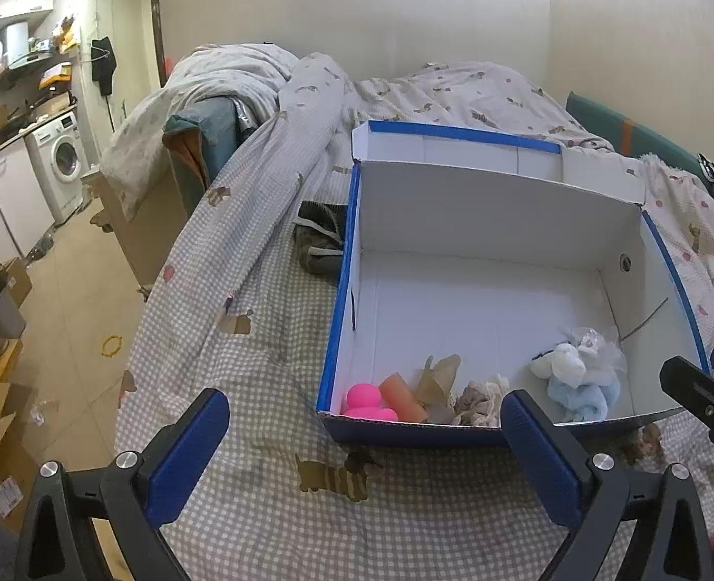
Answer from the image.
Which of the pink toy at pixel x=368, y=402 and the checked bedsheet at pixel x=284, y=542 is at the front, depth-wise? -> Should be the checked bedsheet.
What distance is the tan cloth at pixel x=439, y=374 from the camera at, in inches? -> About 10.5 in from the camera.
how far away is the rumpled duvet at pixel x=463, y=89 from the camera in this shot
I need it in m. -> Approximately 1.059 m.
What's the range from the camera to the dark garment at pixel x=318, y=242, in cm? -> 42.6 cm or so.
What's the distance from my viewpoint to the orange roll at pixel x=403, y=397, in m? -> Somewhere near 0.265 m.
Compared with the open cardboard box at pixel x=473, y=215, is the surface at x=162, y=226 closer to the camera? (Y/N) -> N
